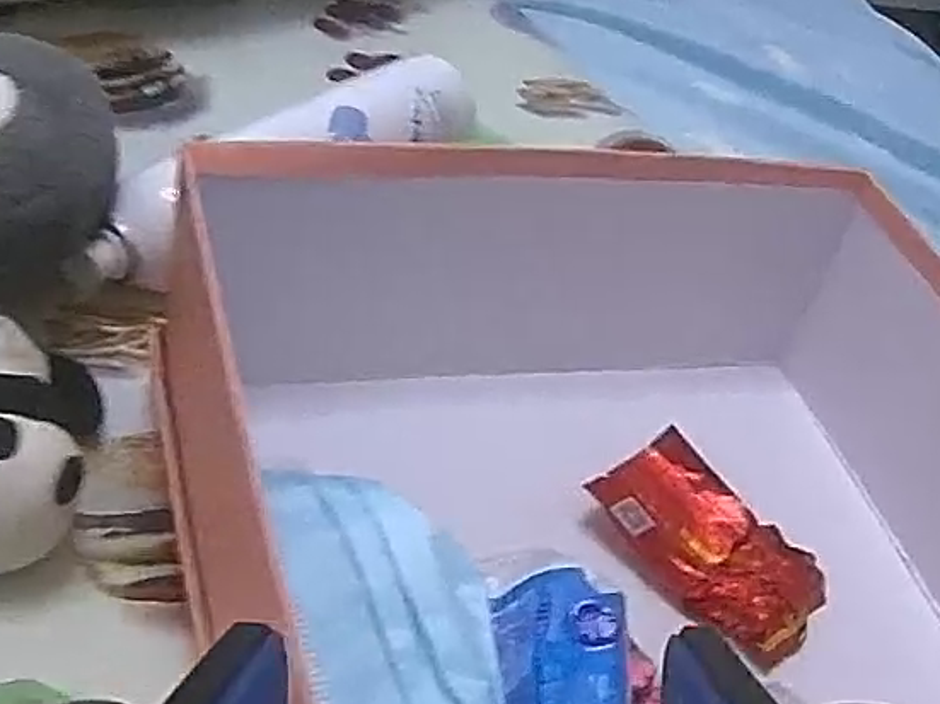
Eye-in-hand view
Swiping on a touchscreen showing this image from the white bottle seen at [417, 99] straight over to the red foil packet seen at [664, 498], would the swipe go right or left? right
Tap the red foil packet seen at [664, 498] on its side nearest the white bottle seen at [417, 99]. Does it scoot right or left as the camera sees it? right
